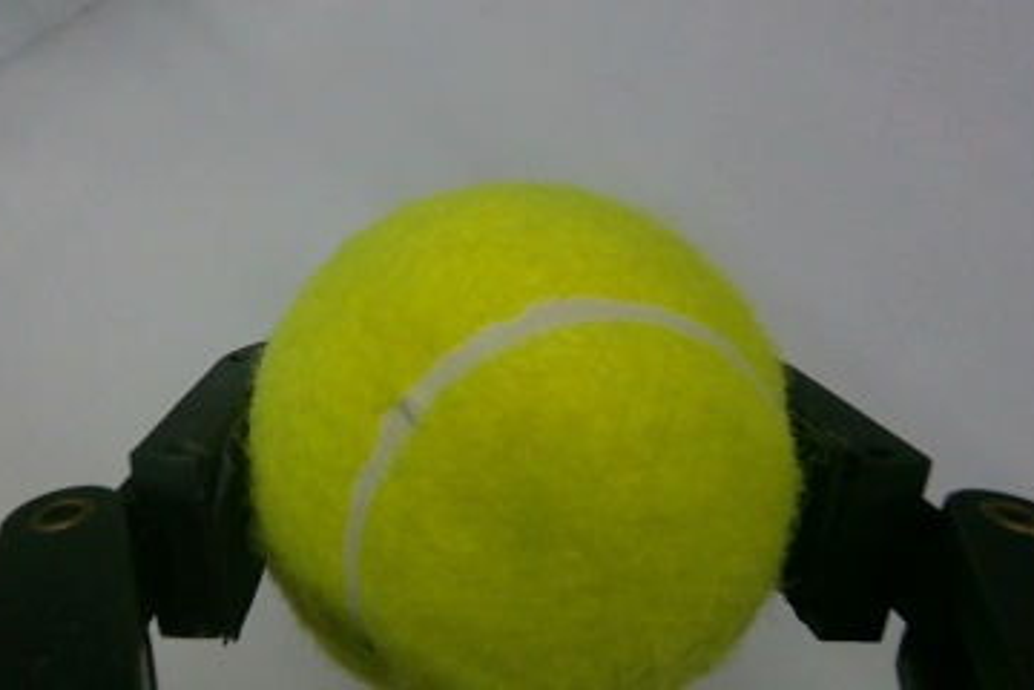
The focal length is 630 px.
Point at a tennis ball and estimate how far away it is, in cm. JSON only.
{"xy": [527, 478], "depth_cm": 5.6}
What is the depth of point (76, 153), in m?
0.226
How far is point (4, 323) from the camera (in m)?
0.205
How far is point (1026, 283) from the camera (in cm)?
18.9
